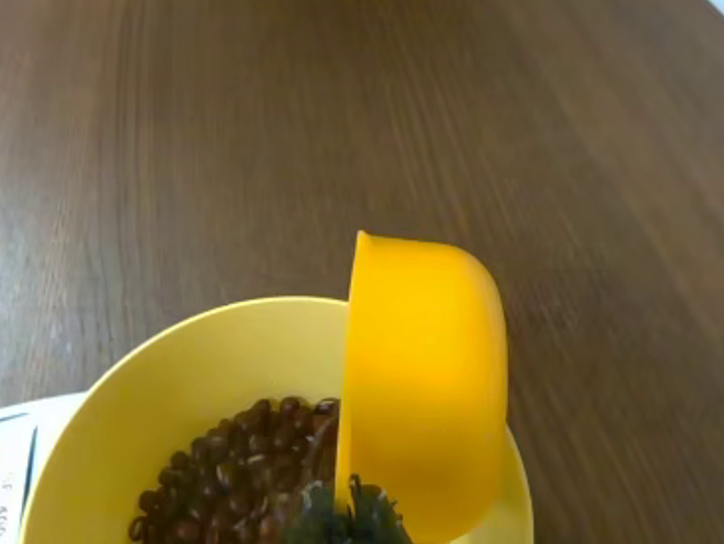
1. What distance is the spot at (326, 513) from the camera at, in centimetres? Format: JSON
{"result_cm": 8.1}
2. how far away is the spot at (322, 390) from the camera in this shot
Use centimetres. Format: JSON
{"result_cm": 19.9}
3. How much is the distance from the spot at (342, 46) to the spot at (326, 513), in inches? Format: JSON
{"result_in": 15.6}
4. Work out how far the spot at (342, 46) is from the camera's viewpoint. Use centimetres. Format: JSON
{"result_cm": 43.4}
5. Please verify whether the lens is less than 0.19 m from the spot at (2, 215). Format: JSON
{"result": false}
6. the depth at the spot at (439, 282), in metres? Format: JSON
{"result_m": 0.125}
